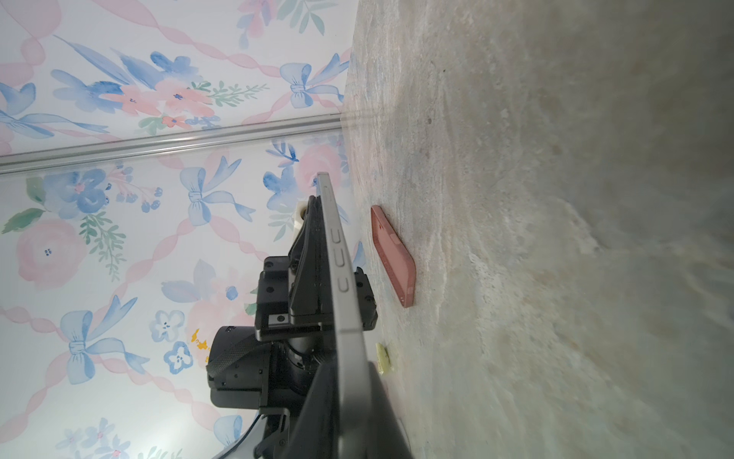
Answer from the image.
Measured from the camera, is the spot at x=530, y=123 farther than the spot at x=306, y=240? (yes/no) no
For this image, determine the depth of the spot at x=627, y=407. Report lengths in millimeters. 100
Looking at this photo, what's the depth of the spot at x=509, y=360 (millimeters)? 163
Say which is more distant from the camera: the spot at x=591, y=363 or the spot at x=615, y=25. spot at x=591, y=363
